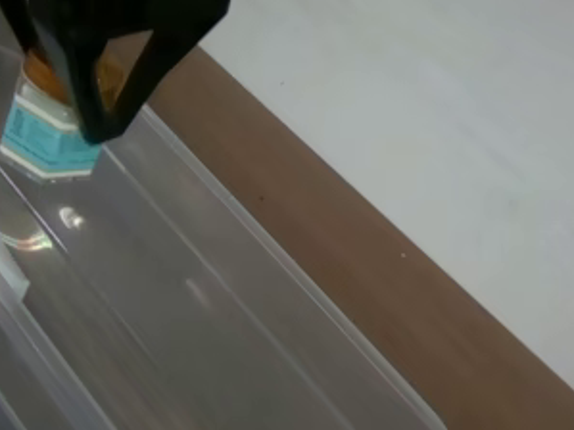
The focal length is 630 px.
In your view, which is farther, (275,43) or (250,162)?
(275,43)

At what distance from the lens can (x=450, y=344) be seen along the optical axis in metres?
0.540

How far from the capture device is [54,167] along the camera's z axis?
0.259 metres

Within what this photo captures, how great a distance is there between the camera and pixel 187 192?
0.307 metres

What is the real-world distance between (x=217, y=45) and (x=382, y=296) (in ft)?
1.205

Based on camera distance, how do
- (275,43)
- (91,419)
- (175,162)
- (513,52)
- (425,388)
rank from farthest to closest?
(275,43)
(513,52)
(425,388)
(175,162)
(91,419)

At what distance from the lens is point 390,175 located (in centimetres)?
65.7

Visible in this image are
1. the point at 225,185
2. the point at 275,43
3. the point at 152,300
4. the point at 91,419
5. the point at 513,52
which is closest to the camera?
the point at 91,419

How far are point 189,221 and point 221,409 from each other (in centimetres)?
9.6

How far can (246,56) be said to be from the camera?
710mm

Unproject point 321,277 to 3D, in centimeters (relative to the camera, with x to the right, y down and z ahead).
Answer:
(2.7, 4.9, 49.9)

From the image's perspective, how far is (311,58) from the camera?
2.206 feet

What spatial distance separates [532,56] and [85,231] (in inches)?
17.15

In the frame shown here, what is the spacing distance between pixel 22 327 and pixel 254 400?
0.475ft

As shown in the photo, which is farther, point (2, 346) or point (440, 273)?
point (440, 273)

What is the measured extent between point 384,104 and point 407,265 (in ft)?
0.553

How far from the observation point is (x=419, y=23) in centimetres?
61.1

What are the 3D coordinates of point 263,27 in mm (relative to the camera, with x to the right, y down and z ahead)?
(-26, -212, 692)

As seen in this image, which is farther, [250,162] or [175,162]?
[250,162]

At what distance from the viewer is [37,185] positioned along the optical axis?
36.2 centimetres

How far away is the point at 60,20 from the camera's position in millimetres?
176

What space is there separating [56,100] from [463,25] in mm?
458

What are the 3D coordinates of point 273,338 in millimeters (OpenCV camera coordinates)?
(-6, 56, 291)
